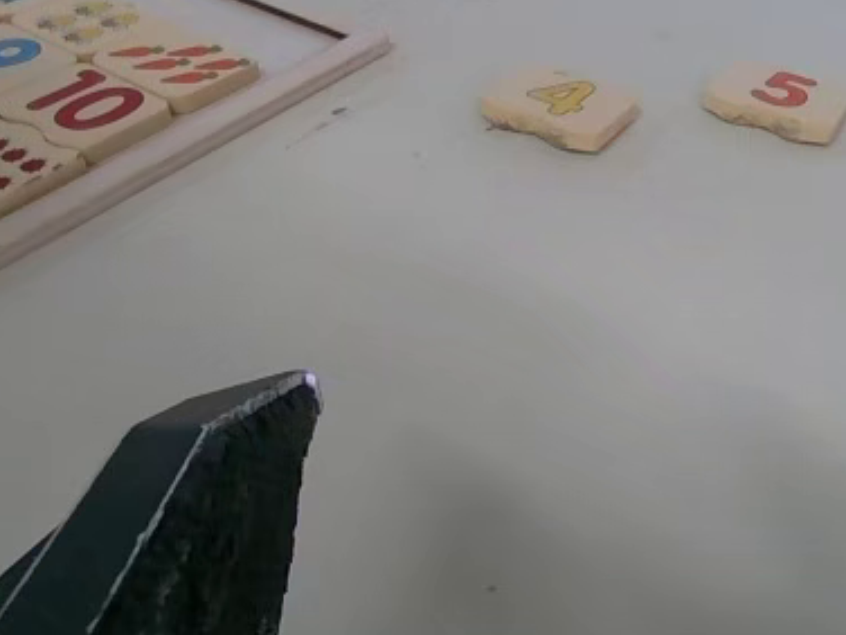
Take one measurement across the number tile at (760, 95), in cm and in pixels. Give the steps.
True span ≈ 3.7 cm
Opposite edges: (712, 81), (844, 120)
Span in pixels = sqrt((844 - 712)^2 + (120 - 81)^2) = 138 px
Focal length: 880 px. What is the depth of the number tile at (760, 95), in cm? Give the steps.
Distance = focal length * true span / span in pixels = 880 * 3.7 / 138 = 23.6 cm
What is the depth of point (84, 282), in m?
0.179
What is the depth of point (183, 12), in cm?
26.2
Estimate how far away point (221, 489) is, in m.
0.075
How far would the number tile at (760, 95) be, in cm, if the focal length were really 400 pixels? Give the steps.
Distance = focal length * true span / span in pixels = 400 * 3.7 / 138 = 10.7 cm
